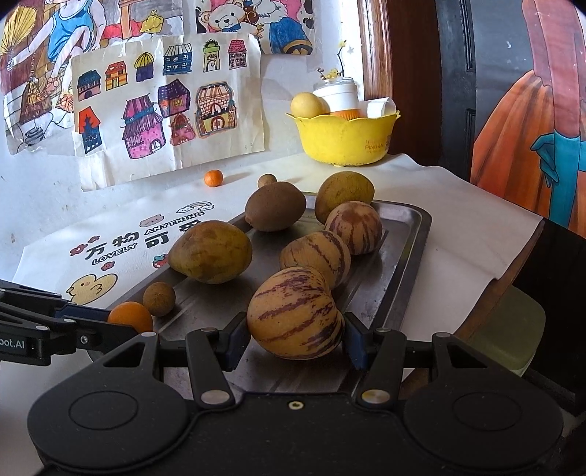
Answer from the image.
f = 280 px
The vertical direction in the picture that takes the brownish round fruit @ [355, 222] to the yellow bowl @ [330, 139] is up.
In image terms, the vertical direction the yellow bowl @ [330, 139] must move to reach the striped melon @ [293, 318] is down.
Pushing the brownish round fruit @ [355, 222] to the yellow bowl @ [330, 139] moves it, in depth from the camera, farther
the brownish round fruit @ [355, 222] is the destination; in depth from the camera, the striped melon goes farther
